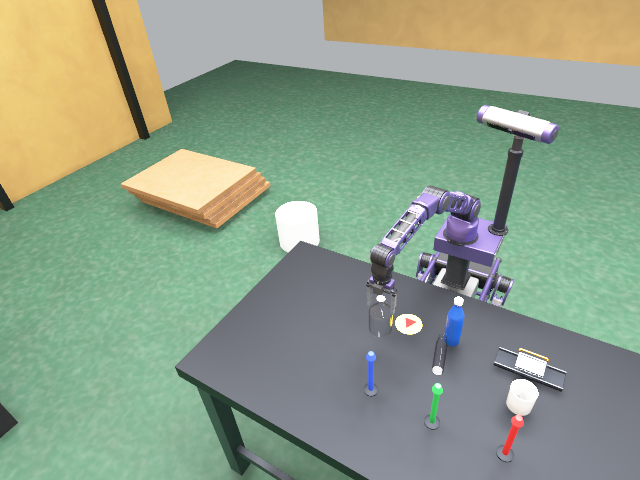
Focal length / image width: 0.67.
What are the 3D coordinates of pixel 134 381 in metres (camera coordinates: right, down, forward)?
(-1.089, 0.831, 2.560)

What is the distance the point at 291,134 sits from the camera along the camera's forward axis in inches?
201.53

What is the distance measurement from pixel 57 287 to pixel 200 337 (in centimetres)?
132.1

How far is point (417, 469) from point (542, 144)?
13.597 ft

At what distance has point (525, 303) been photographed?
2.823 meters

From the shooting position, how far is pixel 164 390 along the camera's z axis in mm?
2498

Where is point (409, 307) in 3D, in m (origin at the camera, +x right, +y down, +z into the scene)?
(0.364, 0.275, 1.773)

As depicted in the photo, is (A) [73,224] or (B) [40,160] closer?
(A) [73,224]

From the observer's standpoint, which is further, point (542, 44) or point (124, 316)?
point (542, 44)

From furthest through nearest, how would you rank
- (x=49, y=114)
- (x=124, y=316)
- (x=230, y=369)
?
1. (x=49, y=114)
2. (x=124, y=316)
3. (x=230, y=369)

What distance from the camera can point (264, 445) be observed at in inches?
86.74

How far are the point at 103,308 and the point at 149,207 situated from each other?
1.279 m

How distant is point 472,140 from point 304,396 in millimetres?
3949

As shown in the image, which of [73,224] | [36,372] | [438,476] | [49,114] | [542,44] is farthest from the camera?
[542,44]

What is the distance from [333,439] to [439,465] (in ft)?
1.056

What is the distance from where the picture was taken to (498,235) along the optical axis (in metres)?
1.993

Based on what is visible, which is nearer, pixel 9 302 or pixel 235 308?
pixel 235 308

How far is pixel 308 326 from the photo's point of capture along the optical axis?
173.1 cm

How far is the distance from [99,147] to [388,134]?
10.718 ft

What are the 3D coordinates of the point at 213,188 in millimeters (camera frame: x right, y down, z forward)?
(-905, -438, 3704)

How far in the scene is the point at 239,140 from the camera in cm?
508.8

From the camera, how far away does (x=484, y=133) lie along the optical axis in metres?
4.789

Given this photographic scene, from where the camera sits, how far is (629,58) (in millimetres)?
6107
